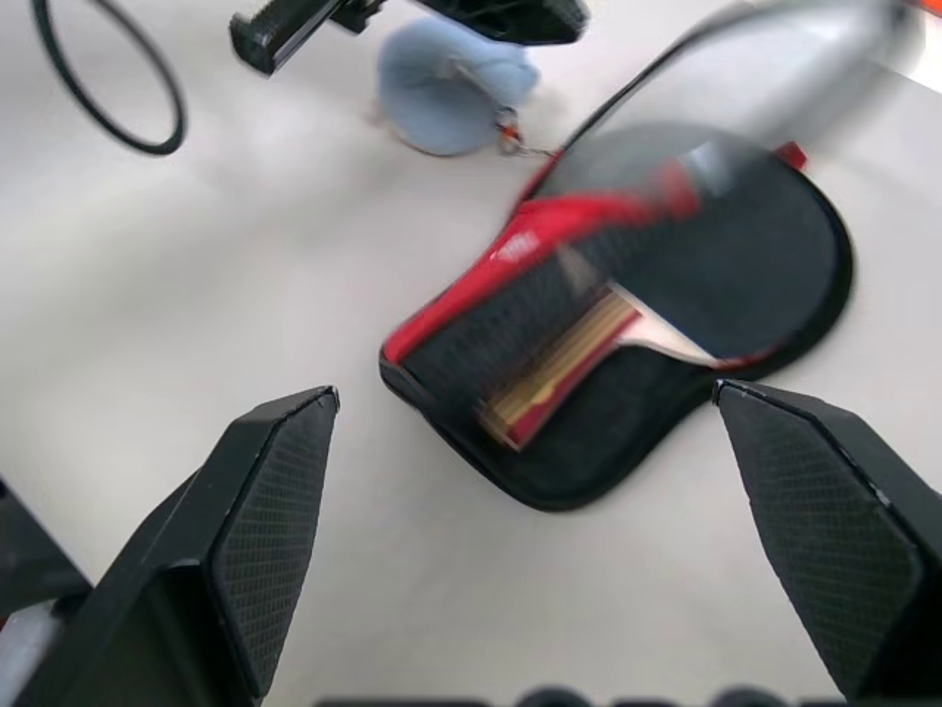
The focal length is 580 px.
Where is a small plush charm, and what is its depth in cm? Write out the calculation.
Position in the image: (436, 84)
Edge pixels: (378, 64), (501, 110)
Span in the image = √((501 − 378)² + (110 − 64)²) = 131 px
Real span ≈ 7.7 cm
Distance from the camera = focal length × real span / span in the image = 580 × 7.7 / 131 = 34.1 cm
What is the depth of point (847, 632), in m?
0.07
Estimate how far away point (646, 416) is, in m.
0.26
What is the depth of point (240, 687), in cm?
6.7
